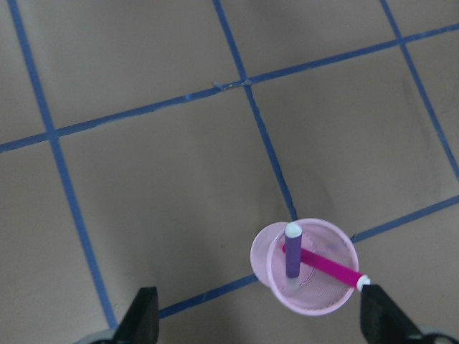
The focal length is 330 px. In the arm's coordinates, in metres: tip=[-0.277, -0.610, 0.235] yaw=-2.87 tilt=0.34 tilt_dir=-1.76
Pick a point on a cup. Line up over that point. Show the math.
Cup: pixel (315, 300)
Going straight down, the gripper lands at: (212, 260)
Error right in the picture ≈ 0.097 m
Error up in the picture ≈ -0.037 m
Picture right, in the arm's axes = (cos(yaw), sin(yaw)) = (cos(-2.87), sin(-2.87)) = (-0.963, -0.268)
Picture up, in the arm's axes = (-sin(yaw), cos(yaw)) = (0.268, -0.963)
Move = error right × picture right + error up × picture up = 0.097 × (-0.963, -0.268) + (-0.037) × (0.268, -0.963) = (-0.103, 0.010) m
New position = tip + move = (-0.277, -0.610) + (-0.103, 0.010) = (-0.380, -0.600) m
Length of the move = √((-0.103)² + 0.010²) = 0.103 m
Lined up before moving (within 0.02 m)? 0.103 ≥ 0.02, so no
